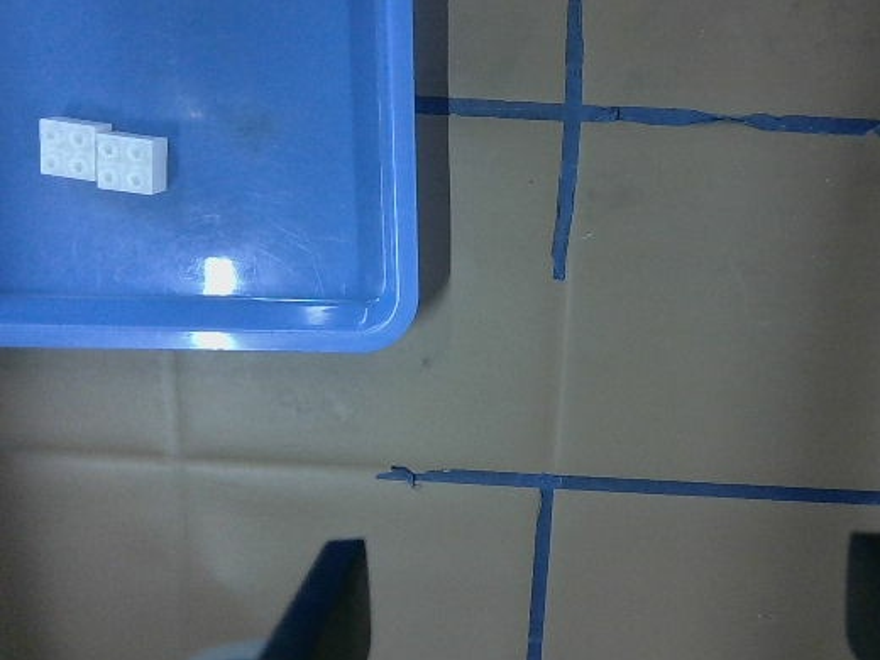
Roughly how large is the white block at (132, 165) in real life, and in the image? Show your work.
Actual size ≈ 3.3 cm
Endpoints: (132, 134), (132, 192)
Size in pixels = 192 − 134 = 58 px
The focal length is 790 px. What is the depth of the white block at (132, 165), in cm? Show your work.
Distance = focal length × actual size / size in pixels = 790 × 3.3 / 58 = 44.9 cm
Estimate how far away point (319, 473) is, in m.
0.520
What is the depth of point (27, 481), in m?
0.525
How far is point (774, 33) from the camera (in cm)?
44.8
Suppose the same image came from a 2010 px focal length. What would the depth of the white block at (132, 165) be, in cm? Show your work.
Distance = focal length × actual size / size in pixels = 2010 × 3.3 / 58 = 114.4 cm
